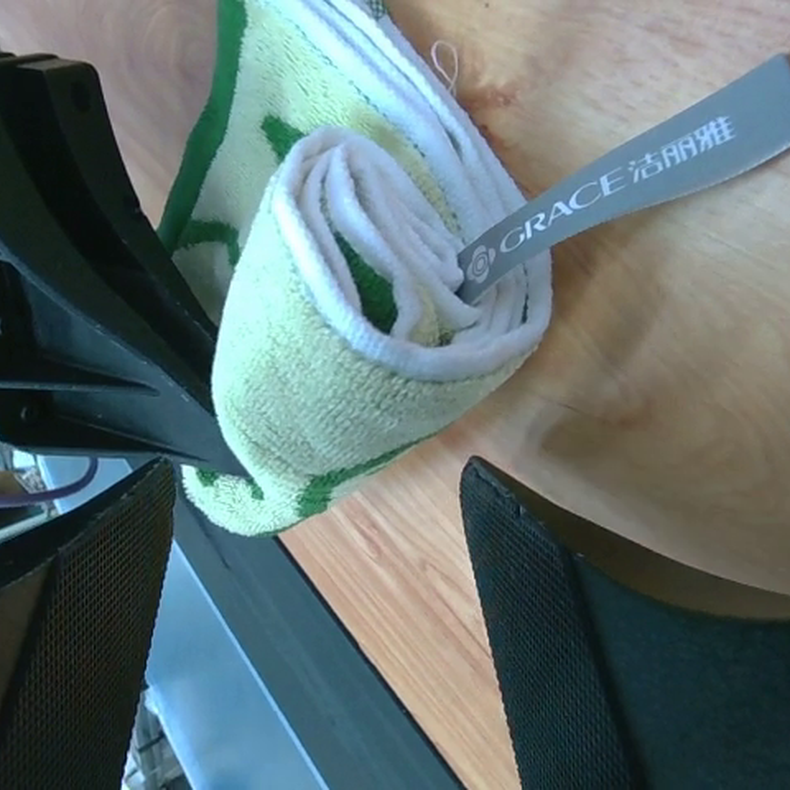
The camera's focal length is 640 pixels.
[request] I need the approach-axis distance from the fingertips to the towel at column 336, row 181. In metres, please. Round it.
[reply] The approach-axis offset between the TCP and the towel at column 336, row 181 is 0.02 m.
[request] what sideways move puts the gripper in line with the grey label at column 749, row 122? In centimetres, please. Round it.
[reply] The lateral shift required before the jaws line up with the grey label at column 749, row 122 is 6 cm right.
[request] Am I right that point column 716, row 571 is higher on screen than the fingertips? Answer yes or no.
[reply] No.
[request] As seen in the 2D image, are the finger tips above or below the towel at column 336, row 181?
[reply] In the 2D image, the finger tips are below the towel at column 336, row 181.
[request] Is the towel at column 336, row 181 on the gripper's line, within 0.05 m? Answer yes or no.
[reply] No
